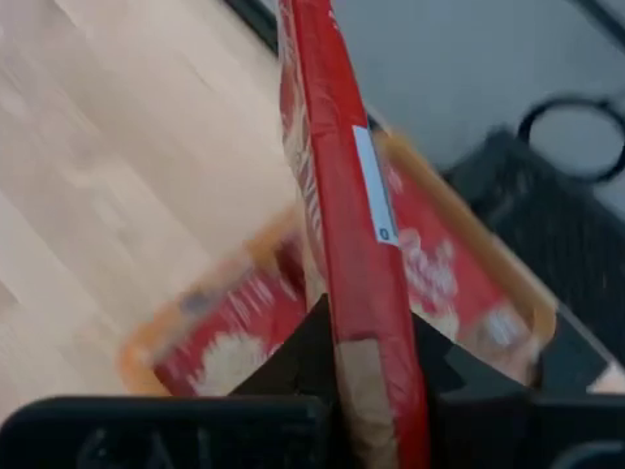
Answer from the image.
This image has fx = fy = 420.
(1) In terms of distance to the camera, which is greater: the bag at (337,248) or the surface at (205,293)?
Solution: Of the bag at (337,248) and the surface at (205,293), the one sitting further away is the surface at (205,293).
(2) Farther one, the surface at (41,117) or the surface at (395,336)?
Solution: Of the surface at (41,117) and the surface at (395,336), the one farther from the camera is the surface at (41,117).
(3) Say the depth of the surface at (490,33).
Solution: The scene depth at the surface at (490,33) is 1.332 m.
(4) Using depth, how far is the bag at (337,248) from the surface at (205,293)?
Solution: The distance separating the bag at (337,248) and the surface at (205,293) is roughly 0.231 m.
(5) Give the depth of the surface at (314,48) relative to the camera.
Solution: The scene depth at the surface at (314,48) is 0.090 m.
(6) What is the distance between the surface at (319,125) and the surface at (314,48), measured point to point?
Solution: Between the surface at (319,125) and the surface at (314,48), the distance is 0.021 m.
(7) What is the depth value of the surface at (319,125)?
Solution: Measured from the camera, the surface at (319,125) is 0.081 m away.
